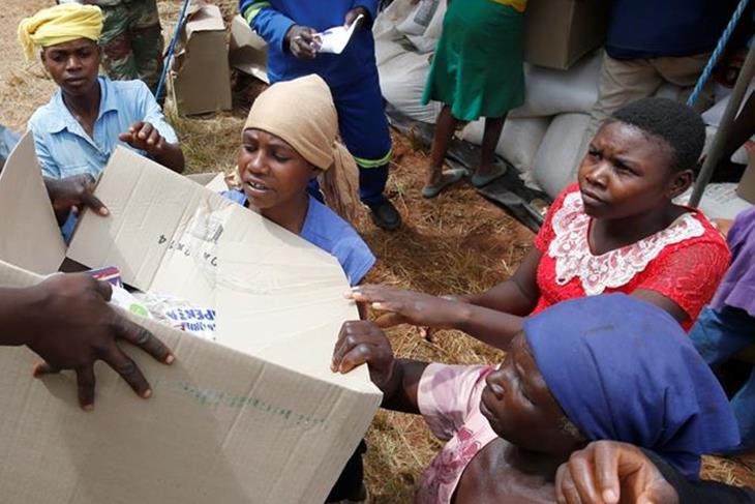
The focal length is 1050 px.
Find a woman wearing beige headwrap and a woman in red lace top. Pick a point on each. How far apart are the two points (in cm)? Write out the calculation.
Woman wearing beige headwrap: at (297, 160), depth ≈ 220.6 cm
Woman in red lace top: at (600, 235), depth ≈ 216.9 cm
Difference in the image plane ≈ 64.6 cm
Depth difference = 220.6 - 216.9 = 3.7 cm
Straight-line distance = √(difference in the image plane² + depth difference²) = √(64.6² + 3.7²) = 64.7 cm
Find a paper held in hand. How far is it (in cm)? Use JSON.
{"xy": [336, 37], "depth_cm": 299.9}
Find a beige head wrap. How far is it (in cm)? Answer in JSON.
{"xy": [310, 136], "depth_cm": 219.2}
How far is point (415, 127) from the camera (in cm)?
428.2
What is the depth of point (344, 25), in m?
3.110
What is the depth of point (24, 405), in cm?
172.5
